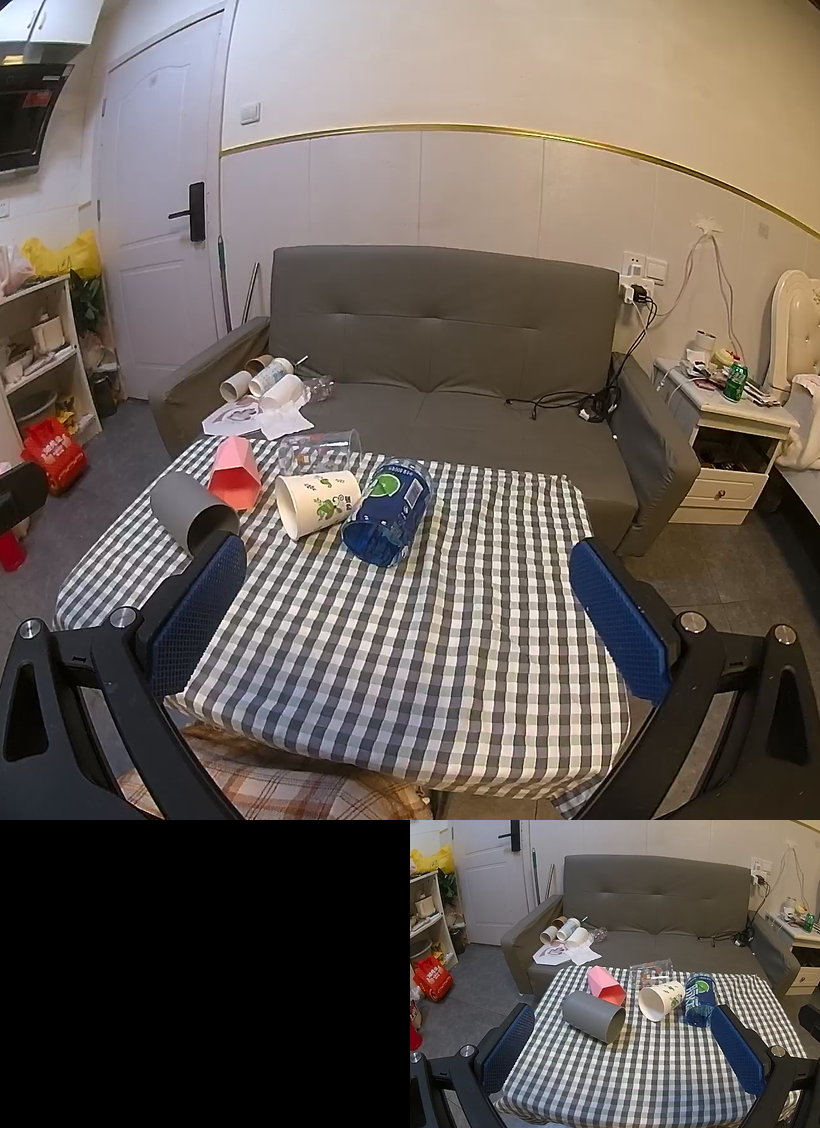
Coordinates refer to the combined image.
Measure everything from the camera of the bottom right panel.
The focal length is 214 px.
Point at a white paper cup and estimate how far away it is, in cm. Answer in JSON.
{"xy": [661, 999], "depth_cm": 38.5}
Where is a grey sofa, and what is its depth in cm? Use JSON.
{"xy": [658, 901], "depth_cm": 123.4}
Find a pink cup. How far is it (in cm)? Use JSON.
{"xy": [606, 986], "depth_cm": 41.9}
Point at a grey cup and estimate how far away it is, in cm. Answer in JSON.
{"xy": [594, 1017], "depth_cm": 34.5}
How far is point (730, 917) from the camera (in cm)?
118.6
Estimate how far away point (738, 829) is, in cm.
107.3
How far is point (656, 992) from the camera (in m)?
0.394
